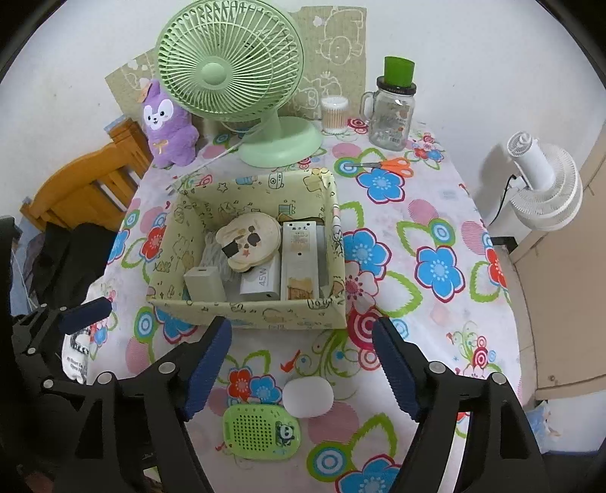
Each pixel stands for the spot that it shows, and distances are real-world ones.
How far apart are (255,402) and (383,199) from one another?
0.345 metres

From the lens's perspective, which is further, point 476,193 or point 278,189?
point 476,193

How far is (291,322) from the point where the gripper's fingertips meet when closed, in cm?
9.9

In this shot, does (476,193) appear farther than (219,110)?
Yes

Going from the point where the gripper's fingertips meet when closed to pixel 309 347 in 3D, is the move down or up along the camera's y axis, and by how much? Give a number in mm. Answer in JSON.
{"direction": "down", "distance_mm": 67}

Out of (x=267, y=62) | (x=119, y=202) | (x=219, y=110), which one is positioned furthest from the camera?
(x=119, y=202)

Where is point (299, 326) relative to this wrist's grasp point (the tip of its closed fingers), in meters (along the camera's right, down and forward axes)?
(-0.003, 0.035, 0.114)

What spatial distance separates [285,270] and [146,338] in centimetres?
24.2

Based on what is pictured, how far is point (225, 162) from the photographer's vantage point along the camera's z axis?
1.454 ft

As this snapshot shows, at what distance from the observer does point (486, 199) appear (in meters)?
0.702

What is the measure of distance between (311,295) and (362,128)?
0.406m

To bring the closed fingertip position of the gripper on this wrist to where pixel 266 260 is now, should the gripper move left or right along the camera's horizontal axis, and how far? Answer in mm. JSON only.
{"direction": "left", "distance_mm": 42}

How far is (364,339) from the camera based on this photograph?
25.9 centimetres

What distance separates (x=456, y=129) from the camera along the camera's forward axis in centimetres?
47.2

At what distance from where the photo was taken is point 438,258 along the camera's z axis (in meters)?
0.294

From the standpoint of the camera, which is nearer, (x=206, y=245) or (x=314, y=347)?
(x=314, y=347)

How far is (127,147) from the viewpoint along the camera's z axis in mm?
436

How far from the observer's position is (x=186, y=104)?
27.6 cm

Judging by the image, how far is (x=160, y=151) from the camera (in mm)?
417

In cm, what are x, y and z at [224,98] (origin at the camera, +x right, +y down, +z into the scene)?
(-10.4, -22.0, 25.1)

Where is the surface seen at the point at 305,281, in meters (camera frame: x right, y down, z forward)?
(0.005, 0.025, 0.269)

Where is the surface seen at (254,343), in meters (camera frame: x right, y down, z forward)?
(-0.058, 0.102, 0.271)

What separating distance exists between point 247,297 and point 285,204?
0.124m

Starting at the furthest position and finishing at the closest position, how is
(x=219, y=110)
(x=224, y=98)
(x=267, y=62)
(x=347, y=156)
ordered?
(x=347, y=156), (x=219, y=110), (x=224, y=98), (x=267, y=62)

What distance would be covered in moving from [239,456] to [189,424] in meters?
0.077

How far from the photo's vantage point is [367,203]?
0.350 m

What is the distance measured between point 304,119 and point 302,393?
50.5 cm
